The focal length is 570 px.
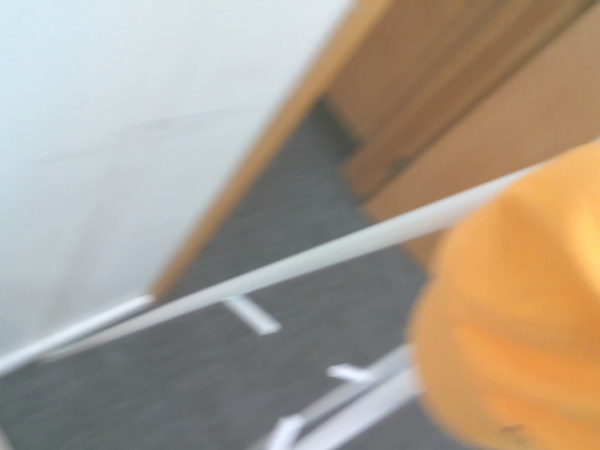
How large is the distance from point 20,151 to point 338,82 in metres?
1.511

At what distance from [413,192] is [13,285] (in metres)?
1.286

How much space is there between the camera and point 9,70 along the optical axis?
20.46 inches

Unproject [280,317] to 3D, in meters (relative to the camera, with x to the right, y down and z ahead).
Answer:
(-0.062, 0.295, 1.717)

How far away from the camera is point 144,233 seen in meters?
1.061

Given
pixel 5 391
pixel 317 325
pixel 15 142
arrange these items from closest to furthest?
pixel 15 142
pixel 5 391
pixel 317 325

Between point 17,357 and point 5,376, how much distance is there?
0.046m

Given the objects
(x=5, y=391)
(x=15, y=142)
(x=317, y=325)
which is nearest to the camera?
(x=15, y=142)

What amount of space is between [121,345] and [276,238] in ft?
2.152

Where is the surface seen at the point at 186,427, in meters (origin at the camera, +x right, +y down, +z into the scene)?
(-0.287, 0.518, 1.431)

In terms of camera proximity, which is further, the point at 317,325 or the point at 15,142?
the point at 317,325

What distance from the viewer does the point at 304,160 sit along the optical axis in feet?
7.083

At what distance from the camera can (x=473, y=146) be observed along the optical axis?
167.5cm

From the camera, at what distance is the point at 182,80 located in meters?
0.690

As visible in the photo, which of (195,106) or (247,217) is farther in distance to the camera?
(247,217)

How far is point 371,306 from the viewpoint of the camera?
1.960 m

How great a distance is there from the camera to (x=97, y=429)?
1.330 m

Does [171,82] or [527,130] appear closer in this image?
[171,82]

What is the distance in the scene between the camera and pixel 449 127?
1.724 metres

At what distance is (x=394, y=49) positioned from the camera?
180.0 cm

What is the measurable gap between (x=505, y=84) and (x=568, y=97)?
16.9 centimetres

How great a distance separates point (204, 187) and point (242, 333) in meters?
0.712

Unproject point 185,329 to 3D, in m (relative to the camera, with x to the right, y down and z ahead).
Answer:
(-0.314, 0.297, 1.542)
